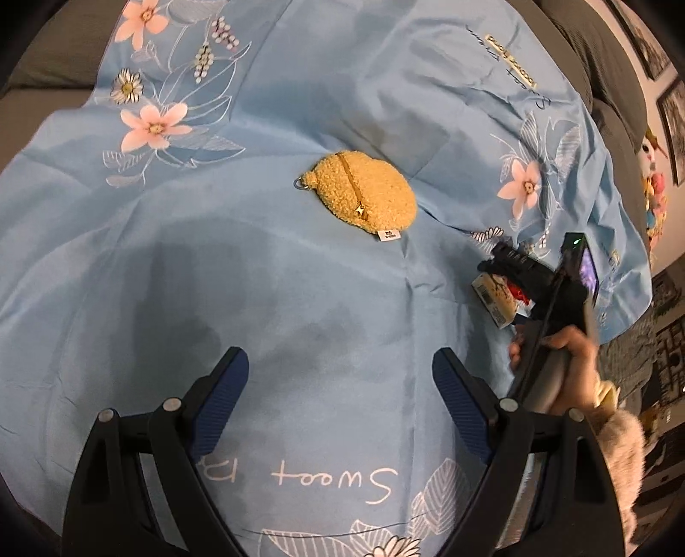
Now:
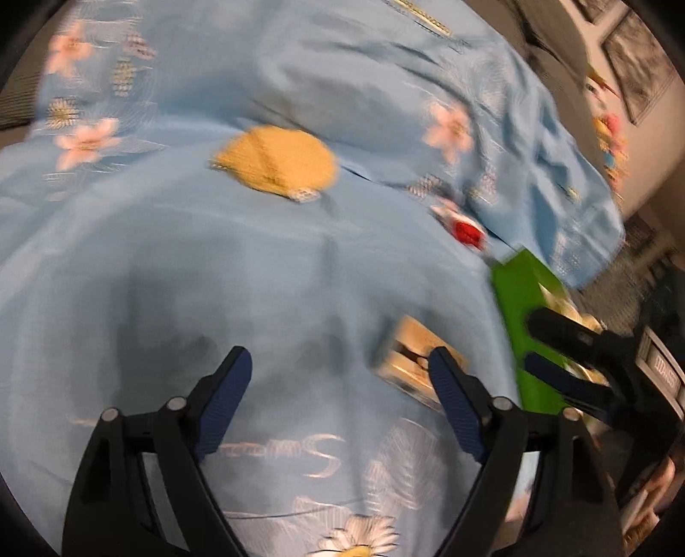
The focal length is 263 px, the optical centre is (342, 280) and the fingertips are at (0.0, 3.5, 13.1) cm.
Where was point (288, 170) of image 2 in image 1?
[372, 204]
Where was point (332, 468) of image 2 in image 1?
[386, 497]
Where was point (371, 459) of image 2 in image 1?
[419, 491]
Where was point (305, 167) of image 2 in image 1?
[389, 203]
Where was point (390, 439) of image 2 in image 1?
[434, 474]
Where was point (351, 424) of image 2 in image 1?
[408, 460]
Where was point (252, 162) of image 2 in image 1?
[338, 189]
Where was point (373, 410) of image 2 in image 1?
[429, 449]
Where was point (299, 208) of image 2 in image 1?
[381, 246]
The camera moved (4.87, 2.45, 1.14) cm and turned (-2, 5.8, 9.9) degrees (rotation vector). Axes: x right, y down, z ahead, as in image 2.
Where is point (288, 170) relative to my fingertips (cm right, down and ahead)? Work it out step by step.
Match in image 1: (372, 204)
Lens distortion: too large to triangulate
Depth: about 24.2 cm
Right of the camera: about -5.4 cm
Down from the camera: about -10.9 cm
From the fingertips = (right, down, depth) - fingertips = (-5.4, -10.9, 24.2) - (0.0, 3.5, 13.1) = (-5.4, -14.4, 11.1) cm
If I closed now, would that point be between the fingertips? no
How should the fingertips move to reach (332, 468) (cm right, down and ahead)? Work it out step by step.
Match in image 1: (386, 497)
Lens distortion: too large to triangulate
Depth: about 13.7 cm
Right of the camera: about -0.7 cm
Down from the camera: about 12.1 cm
From the fingertips = (right, down, depth) - fingertips = (-0.7, 12.1, 13.7) - (0.0, 3.5, 13.1) = (-0.7, 8.6, 0.6) cm
If I closed now, would that point be between the fingertips? no
